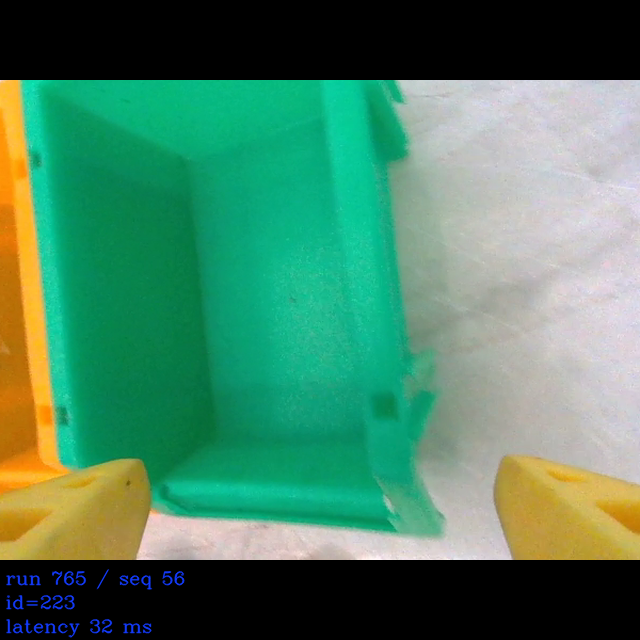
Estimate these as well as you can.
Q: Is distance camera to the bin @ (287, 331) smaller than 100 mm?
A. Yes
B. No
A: B
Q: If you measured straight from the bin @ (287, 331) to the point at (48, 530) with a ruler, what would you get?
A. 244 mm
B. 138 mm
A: B
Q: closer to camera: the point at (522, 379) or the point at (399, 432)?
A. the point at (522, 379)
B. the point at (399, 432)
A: B
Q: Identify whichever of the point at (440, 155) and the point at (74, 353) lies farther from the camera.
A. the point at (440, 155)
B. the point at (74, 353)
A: A
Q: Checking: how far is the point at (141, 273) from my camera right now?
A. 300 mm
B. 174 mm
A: B
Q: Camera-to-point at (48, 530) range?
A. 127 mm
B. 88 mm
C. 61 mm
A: C
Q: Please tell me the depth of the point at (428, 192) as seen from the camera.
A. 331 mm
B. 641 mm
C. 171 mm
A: C
